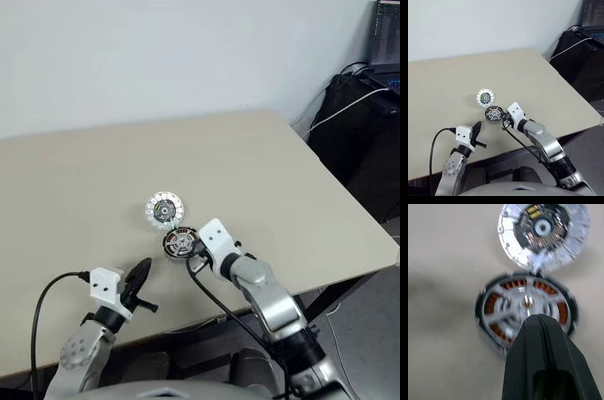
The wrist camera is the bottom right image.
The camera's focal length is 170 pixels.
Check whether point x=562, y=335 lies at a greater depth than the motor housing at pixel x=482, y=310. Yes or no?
No.
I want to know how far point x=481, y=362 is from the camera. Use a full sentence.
The estimated depth of point x=481, y=362 from the camera is 14.5 centimetres.
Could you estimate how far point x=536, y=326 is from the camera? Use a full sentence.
As far as I can tell, point x=536, y=326 is 7.6 centimetres from the camera.
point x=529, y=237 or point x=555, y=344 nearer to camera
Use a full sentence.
Of the two, point x=529, y=237 and point x=555, y=344, the one nearest the camera is point x=555, y=344.
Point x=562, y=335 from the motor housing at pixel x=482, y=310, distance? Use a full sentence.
The estimated distance from the motor housing at pixel x=482, y=310 to point x=562, y=335 is 9.2 centimetres.
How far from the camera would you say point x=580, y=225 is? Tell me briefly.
The photo places point x=580, y=225 at a depth of 16.4 centimetres.
